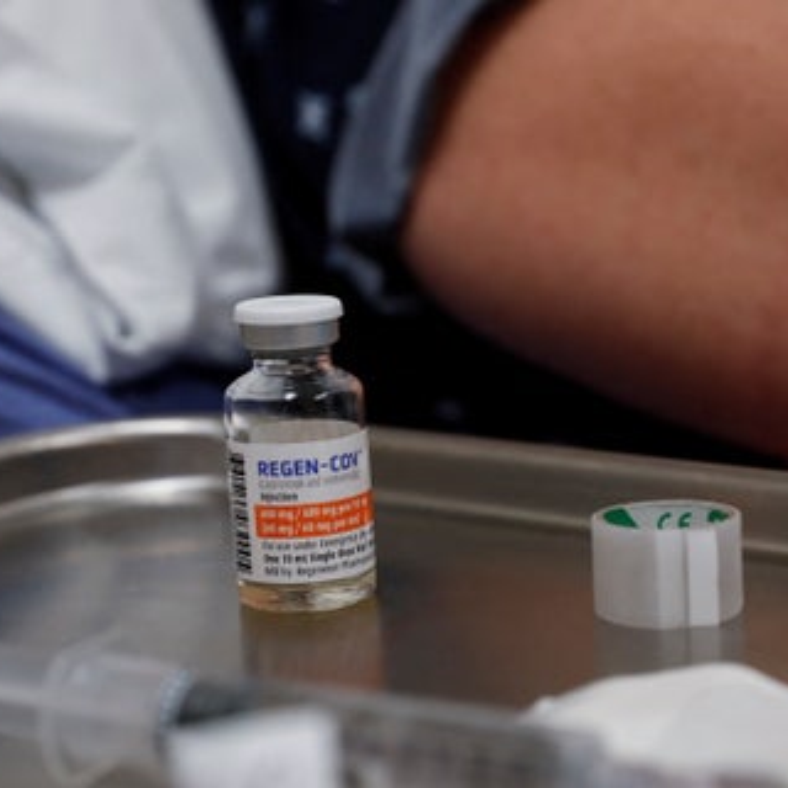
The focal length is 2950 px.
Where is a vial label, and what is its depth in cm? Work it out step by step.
Position in the image: (301, 510)
Edge pixels: (281, 582), (321, 442)
Size in pixels = √((321 - 281)² + (582 - 442)²) = 146 px
Physical size ≈ 2.4 cm
Depth = focal length × physical size / size in pixels = 2950 × 2.4 / 146 = 48.5 cm
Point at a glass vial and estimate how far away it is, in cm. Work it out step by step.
Position in the image: (299, 461)
Edge pixels: (286, 296), (309, 609)
Size in pixels = √((309 - 286)² + (609 - 296)²) = 314 px
Physical size ≈ 5.3 cm
Depth = focal length × physical size / size in pixels = 2950 × 5.3 / 314 = 49.8 cm
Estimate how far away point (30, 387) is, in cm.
65.0
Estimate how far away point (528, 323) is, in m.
0.638
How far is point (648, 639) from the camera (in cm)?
47.8
